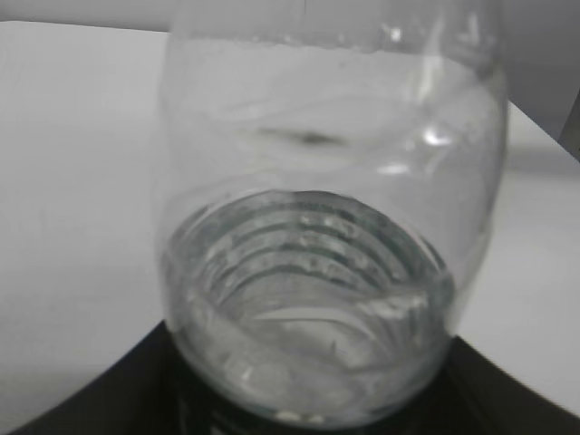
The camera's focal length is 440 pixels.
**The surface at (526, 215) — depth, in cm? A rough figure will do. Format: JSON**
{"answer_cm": 25}

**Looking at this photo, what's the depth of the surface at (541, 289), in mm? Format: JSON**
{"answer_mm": 199}

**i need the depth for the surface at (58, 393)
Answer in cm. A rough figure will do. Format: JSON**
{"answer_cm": 14}

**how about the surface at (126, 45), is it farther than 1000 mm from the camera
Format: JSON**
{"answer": false}

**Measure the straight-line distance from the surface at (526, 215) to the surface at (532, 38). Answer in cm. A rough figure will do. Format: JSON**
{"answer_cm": 35}

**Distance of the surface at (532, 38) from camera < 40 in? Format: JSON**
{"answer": true}

